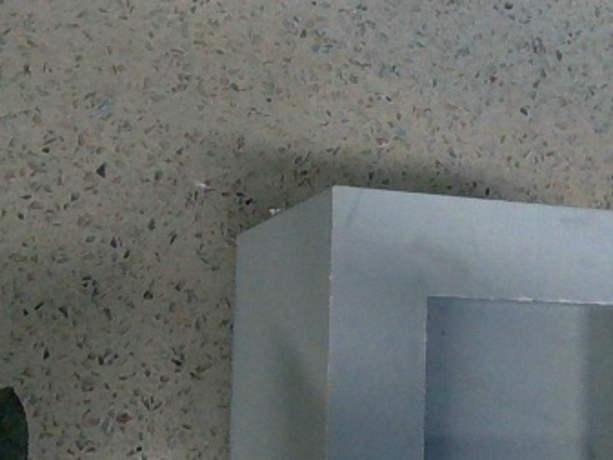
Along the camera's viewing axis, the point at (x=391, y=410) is 13.5 centimetres out.
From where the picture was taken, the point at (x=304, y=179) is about 22.1 centimetres away.
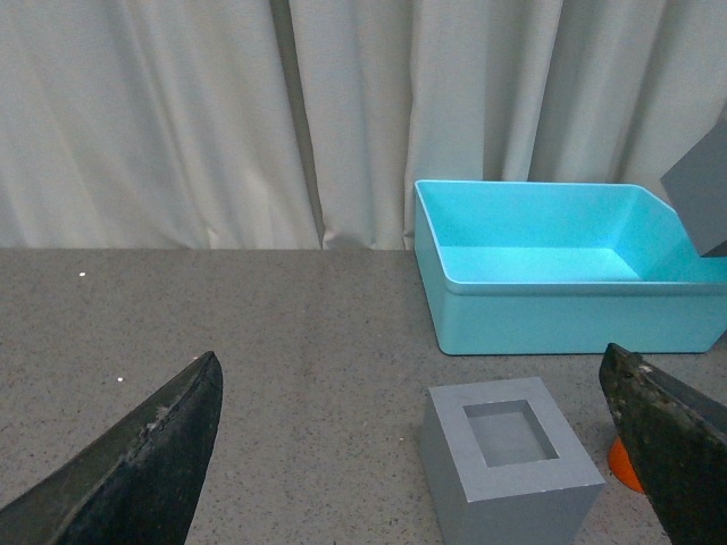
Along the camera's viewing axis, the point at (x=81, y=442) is 38.2 centimetres out.
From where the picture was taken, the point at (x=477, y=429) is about 32.4 centimetres away.
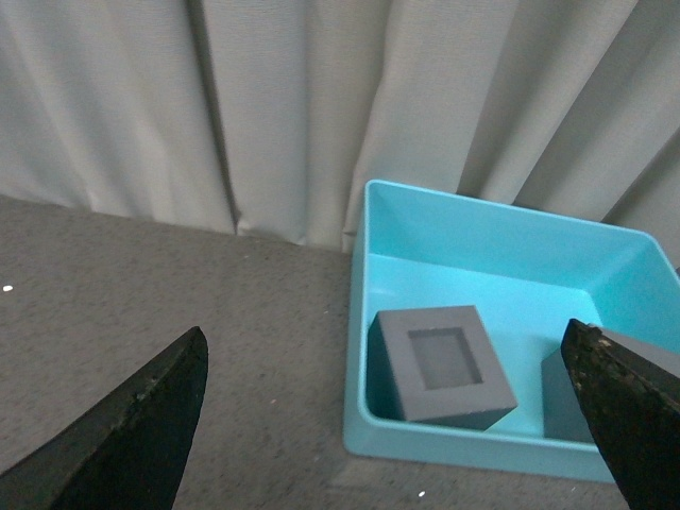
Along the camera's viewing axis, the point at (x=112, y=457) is 6.5 centimetres out.
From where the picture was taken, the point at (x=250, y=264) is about 45.7 centimetres away.
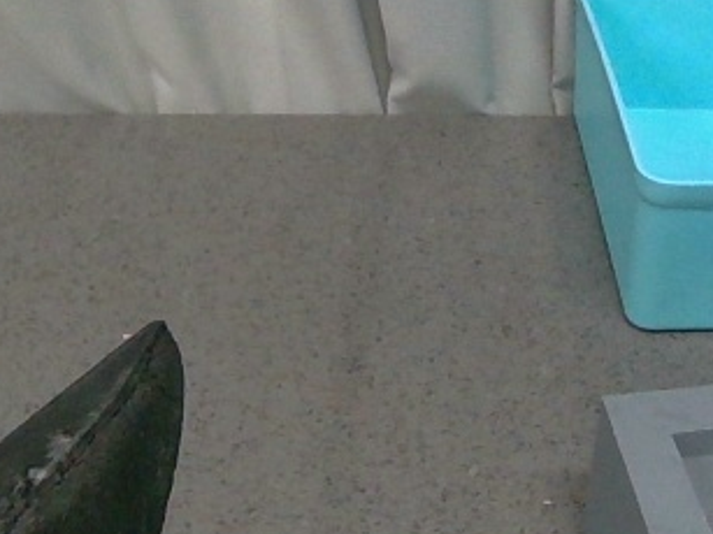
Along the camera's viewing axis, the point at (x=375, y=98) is 64.2 centimetres out.
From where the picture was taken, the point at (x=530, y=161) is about 60.2 centimetres away.
